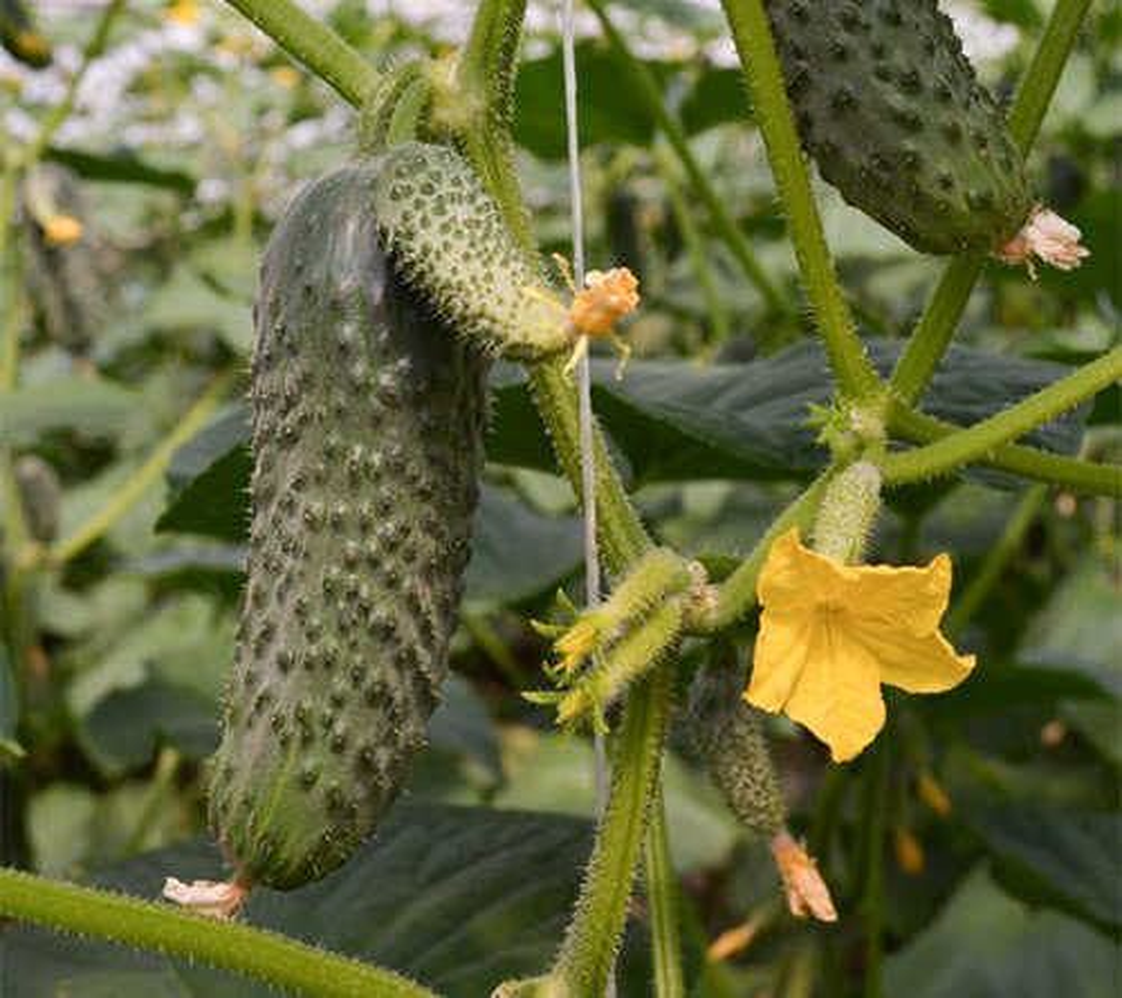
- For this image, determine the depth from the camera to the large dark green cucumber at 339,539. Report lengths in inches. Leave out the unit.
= 16.0
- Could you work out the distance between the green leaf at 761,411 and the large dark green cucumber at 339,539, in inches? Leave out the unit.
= 6.6
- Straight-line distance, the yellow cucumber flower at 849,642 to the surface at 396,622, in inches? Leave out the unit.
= 2.9
